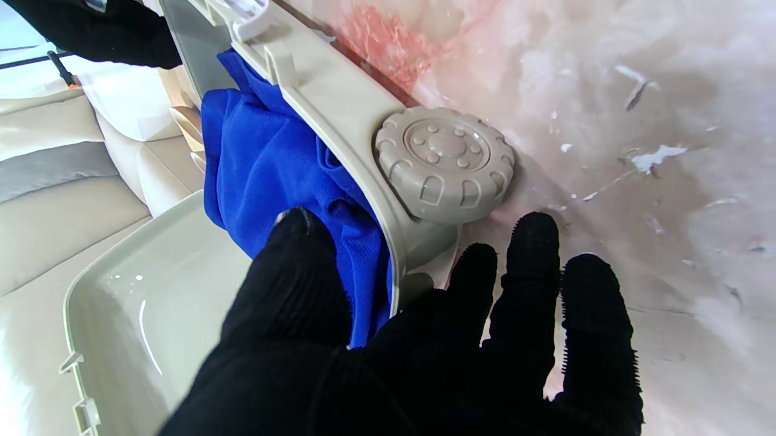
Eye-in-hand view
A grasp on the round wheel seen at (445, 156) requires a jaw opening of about 5 centimeters.
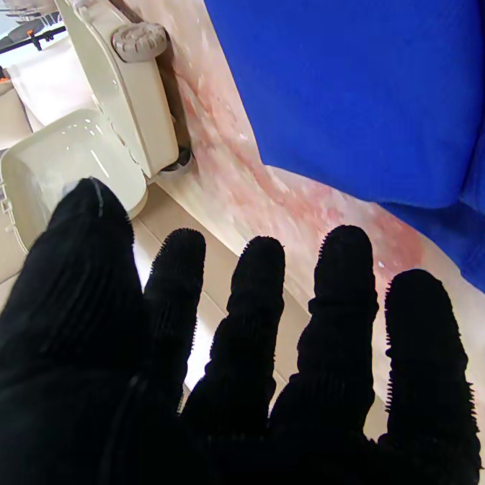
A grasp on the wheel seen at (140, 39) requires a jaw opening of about 6 centimeters.
